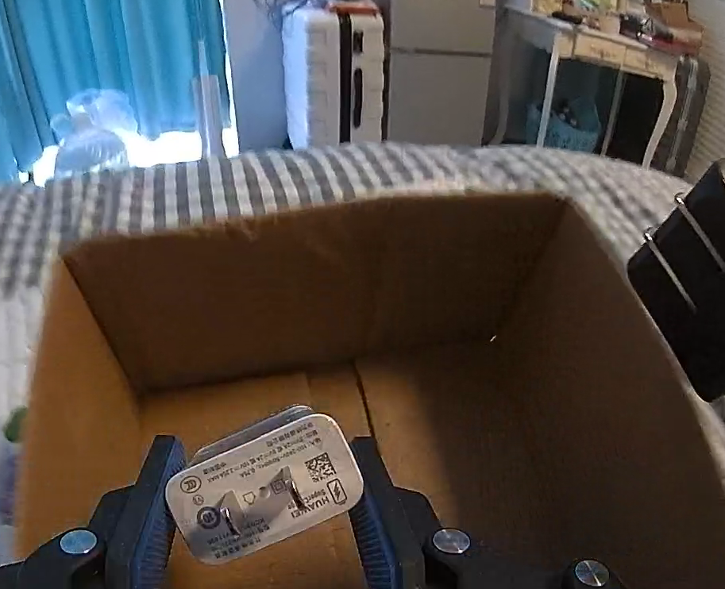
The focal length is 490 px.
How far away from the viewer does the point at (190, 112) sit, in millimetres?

~1886 millimetres

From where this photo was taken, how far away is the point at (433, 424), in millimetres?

~245 millimetres

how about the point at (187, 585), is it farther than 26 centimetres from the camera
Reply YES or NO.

NO

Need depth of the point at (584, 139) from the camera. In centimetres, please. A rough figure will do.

~178 centimetres

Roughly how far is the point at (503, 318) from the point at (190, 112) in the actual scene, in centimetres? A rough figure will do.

~197 centimetres

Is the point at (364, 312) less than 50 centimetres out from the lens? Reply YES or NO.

YES

